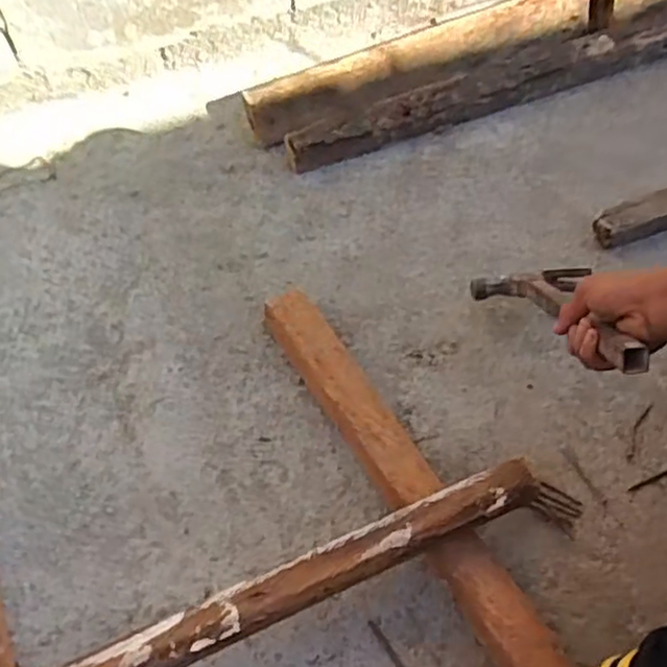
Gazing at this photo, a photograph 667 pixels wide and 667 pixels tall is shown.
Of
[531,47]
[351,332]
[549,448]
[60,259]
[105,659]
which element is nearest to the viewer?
[105,659]

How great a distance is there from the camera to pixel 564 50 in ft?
3.354

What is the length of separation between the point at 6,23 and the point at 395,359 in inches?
28.18

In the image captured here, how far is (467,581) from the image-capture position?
0.658m

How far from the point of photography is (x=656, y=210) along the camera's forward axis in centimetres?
89.4

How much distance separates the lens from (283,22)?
1140mm

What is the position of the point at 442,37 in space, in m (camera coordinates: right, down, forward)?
(0.154, -0.412, 1.030)

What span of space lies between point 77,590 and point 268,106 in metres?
0.652

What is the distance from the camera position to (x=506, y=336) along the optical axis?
2.783 ft

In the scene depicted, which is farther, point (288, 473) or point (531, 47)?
point (531, 47)

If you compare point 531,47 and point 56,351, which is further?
point 531,47

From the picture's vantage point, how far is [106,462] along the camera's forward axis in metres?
0.802

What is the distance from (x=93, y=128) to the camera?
116.8cm

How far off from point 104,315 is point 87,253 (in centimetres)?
11.1

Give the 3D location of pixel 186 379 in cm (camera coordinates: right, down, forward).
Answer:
(-17.2, 5.6, 85.4)

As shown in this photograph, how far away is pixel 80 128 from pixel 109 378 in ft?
1.611

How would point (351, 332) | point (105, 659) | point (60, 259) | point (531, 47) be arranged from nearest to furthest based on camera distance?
point (105, 659) < point (351, 332) < point (60, 259) < point (531, 47)

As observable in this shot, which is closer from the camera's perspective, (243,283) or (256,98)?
(243,283)

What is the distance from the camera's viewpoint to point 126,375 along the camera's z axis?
2.835ft

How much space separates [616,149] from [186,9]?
0.650 m

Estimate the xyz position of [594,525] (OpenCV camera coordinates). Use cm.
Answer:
(27.4, 20.2, 72.0)

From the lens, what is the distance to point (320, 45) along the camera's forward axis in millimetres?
1176

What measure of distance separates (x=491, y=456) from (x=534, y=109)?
0.547m
